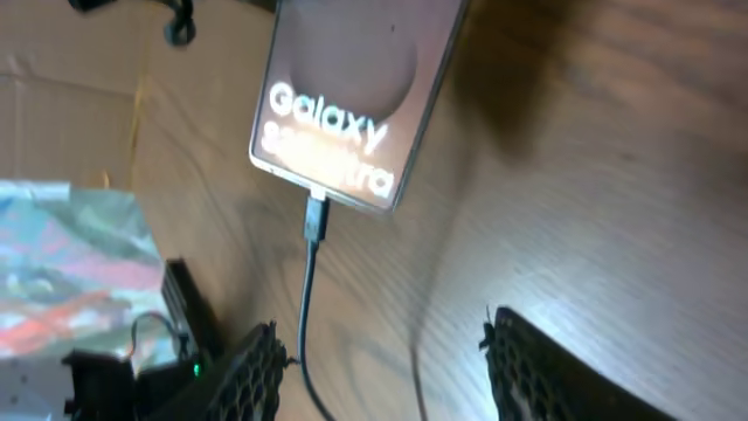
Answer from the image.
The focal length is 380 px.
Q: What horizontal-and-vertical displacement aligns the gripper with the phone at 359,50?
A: Left by 0.5 centimetres, up by 6.6 centimetres
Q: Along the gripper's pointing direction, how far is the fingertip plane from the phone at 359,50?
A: 9.4 centimetres
